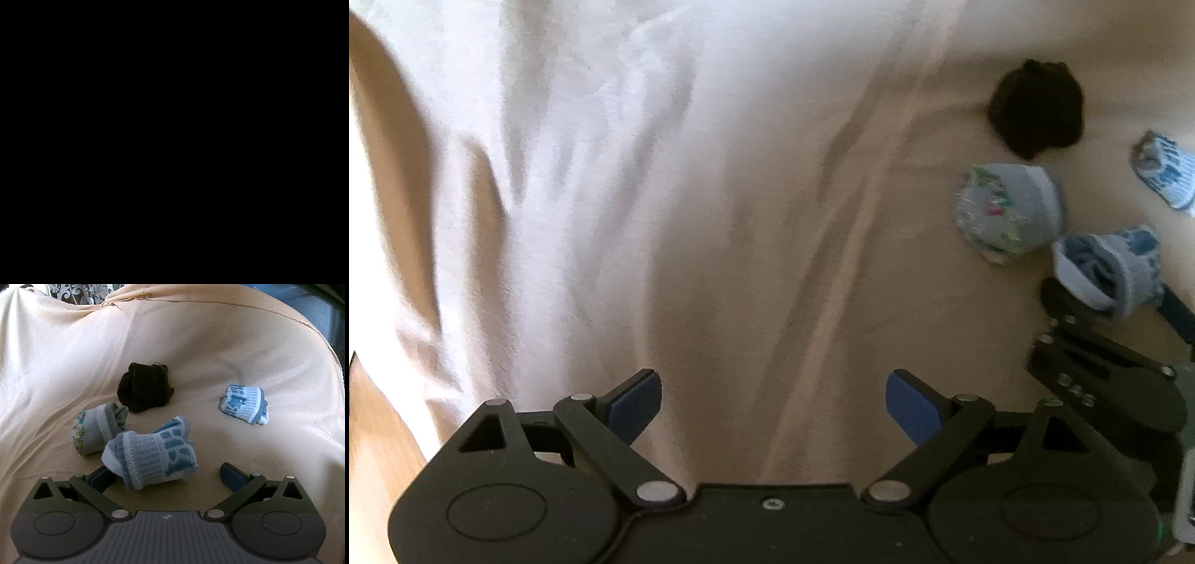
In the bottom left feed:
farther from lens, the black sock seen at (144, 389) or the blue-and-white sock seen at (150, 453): black sock
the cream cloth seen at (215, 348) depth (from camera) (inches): 9
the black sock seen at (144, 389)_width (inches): 3
